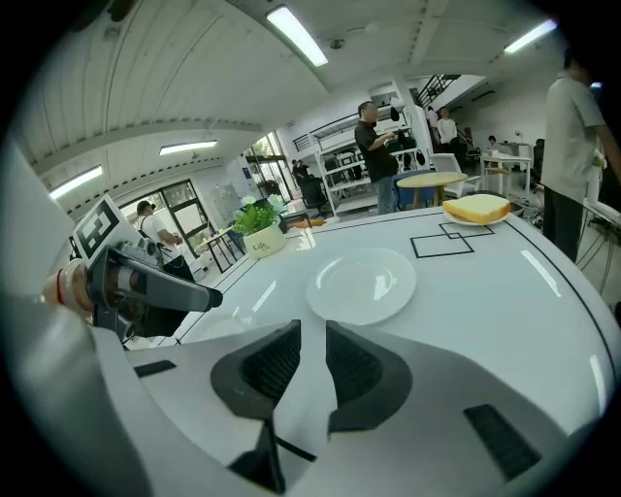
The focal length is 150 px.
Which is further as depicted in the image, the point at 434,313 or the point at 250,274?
the point at 250,274

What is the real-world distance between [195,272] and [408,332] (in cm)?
414.6

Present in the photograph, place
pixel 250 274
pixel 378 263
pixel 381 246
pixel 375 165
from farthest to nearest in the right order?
1. pixel 375 165
2. pixel 250 274
3. pixel 381 246
4. pixel 378 263

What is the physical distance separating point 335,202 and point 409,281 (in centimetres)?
333.5

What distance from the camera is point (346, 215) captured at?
311.9cm

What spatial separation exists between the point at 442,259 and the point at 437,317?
10.4 cm

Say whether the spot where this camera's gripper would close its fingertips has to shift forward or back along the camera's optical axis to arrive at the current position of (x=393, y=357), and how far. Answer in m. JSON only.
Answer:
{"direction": "back", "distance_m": 0.044}

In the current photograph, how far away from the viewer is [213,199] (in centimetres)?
339.5

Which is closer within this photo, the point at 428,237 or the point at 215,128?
the point at 428,237

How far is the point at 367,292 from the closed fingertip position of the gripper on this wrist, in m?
0.111

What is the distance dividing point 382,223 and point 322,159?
3089 mm

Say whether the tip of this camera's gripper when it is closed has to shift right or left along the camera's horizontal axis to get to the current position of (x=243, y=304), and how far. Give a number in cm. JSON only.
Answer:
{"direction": "left", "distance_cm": 12.7}

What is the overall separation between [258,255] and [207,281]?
3202 mm

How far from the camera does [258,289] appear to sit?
285 mm

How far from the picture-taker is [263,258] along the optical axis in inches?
16.83

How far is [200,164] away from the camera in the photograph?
3.230 metres

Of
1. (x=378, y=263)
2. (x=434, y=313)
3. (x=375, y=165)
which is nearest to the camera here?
(x=434, y=313)

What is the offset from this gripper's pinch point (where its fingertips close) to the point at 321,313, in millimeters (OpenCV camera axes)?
(18, 25, 67)

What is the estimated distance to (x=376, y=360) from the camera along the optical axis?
0.206 feet

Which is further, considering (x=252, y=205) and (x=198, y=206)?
(x=198, y=206)

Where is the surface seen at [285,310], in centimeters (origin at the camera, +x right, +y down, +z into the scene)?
(-4.1, 9.0, 20.9)

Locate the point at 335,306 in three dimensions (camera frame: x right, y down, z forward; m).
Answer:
(0.029, 0.073, 0.182)

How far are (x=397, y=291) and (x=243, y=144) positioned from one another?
15.616 ft

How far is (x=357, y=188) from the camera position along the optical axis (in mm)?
4090

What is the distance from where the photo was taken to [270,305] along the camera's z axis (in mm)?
230

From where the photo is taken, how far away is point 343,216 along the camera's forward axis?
10.244 feet

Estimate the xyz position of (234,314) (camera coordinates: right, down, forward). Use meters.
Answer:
(-0.144, 0.116, 0.235)
